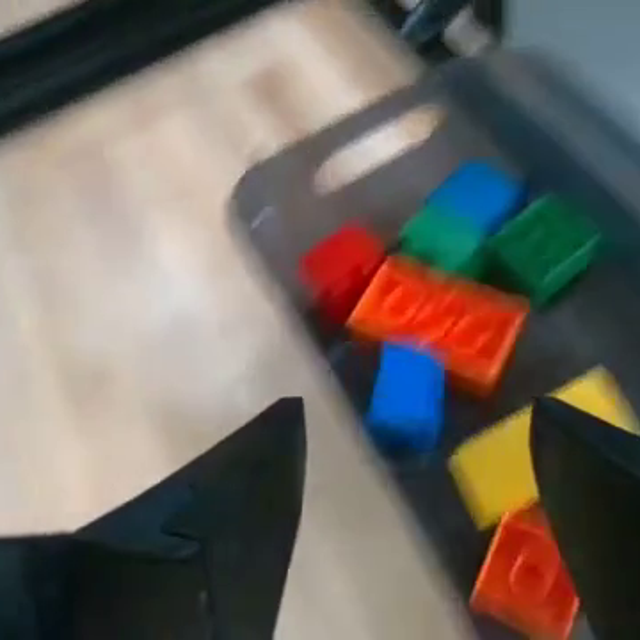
Question: What forward distance along the gripper's pointing direction separates the fingertips from the small blue block at (404, 415) in millimeters?
Answer: 82 mm.

Question: Tell me the sideways distance I'd have to cover to line up with the small square green block at (543, 248). Give it in millimeters.
Answer: Right by 64 mm.

Question: from the fingertips, is the short red block at (342, 264) under 200 mm away
(Y/N)
Answer: Y.

Question: Does the hand's line of travel pass the small blue block at (404, 415) at a distance of 30 mm or less? (Y/N)
Answer: N.

